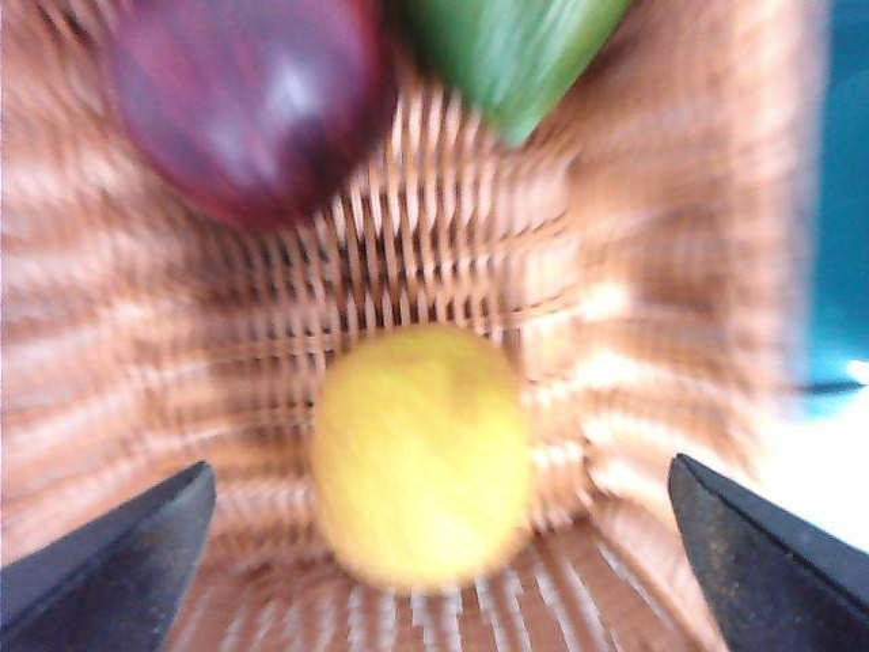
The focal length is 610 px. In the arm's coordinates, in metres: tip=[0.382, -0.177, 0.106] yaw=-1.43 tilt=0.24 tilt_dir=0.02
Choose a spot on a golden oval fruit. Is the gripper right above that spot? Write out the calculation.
Golden oval fruit: pixel (422, 455)
Going straight down, the gripper lands at: (447, 448)
Error right in the image ≈ -0.006 m
Error up in the image ≈ -0.001 m
Image right, in the arm's axes = (cos(yaw), sin(yaw)) = (cos(-1.43), sin(-1.43)) = (0.140, -0.990)
Image up, in the arm's axes = (-sin(yaw), cos(yaw)) = (0.990, 0.140)
Move = error right * image right + error up * image up = -0.006 * (0.140, -0.990) + (-0.001) * (0.990, 0.140) = (-0.002, 0.006) m
New position = tip + move = (0.382, -0.177) + (-0.002, 0.006) = (0.380, -0.171) m
Distance to move = sqrt((-0.002)^2 + 0.006^2) = 0.006 m
Lined up (within 0.02 m)? 0.006 < 0.02, so yes
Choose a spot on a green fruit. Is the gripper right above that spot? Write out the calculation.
Green fruit: pixel (509, 46)
Going straight down, the gripper lands at: (447, 448)
Error right in the image ≈ 0.012 m
Error up in the image ≈ 0.085 m
Image right, in the arm's axes = (cos(yaw), sin(yaw)) = (cos(-1.43), sin(-1.43)) = (0.140, -0.990)
Image up, in the arm's axes = (-sin(yaw), cos(yaw)) = (0.990, 0.140)
Move = error right * image right + error up * image up = 0.012 * (0.140, -0.990) + 0.085 * (0.990, 0.140) = (0.086, 0.000) m
New position = tip + move = (0.382, -0.177) + (0.086, 0.000) = (0.468, -0.177) m
Distance to move = sqrt(0.086^2 + 0.000^2) = 0.086 m
Lined up (within 0.02 m)? 0.086 >= 0.02, so no
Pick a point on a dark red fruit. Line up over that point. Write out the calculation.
Dark red fruit: pixel (251, 102)
Going straight down, the gripper lands at: (447, 448)
Error right in the image ≈ -0.036 m
Error up in the image ≈ 0.072 m
Image right, in the arm's axes = (cos(yaw), sin(yaw)) = (cos(-1.43), sin(-1.43)) = (0.140, -0.990)
Image up, in the arm's axes = (-sin(yaw), cos(yaw)) = (0.990, 0.140)
Move = error right * image right + error up * image up = -0.036 * (0.140, -0.990) + 0.072 * (0.990, 0.140) = (0.066, 0.046) m
New position = tip + move = (0.382, -0.177) + (0.066, 0.046) = (0.448, -0.131) m
Distance to move = sqrt(0.066^2 + 0.046^2) = 0.080 m
Lined up before the move (within 0.02 m)? 0.080 >= 0.02, so no
